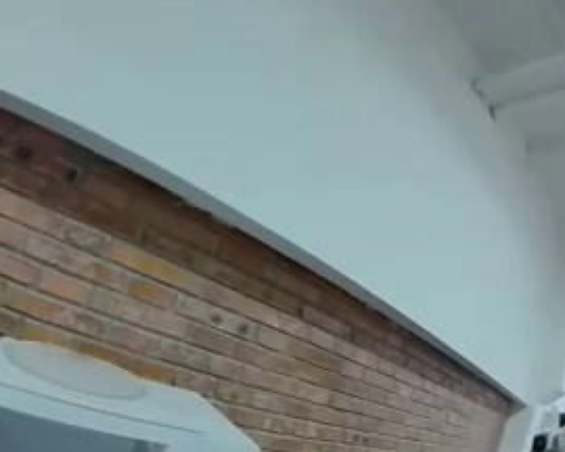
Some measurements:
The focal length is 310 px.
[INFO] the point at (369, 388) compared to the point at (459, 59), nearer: point at (369, 388)
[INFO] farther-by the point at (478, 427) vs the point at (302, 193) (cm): 79
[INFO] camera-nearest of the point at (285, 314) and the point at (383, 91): point at (285, 314)
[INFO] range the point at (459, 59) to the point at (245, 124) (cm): 141
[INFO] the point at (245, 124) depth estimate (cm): 73
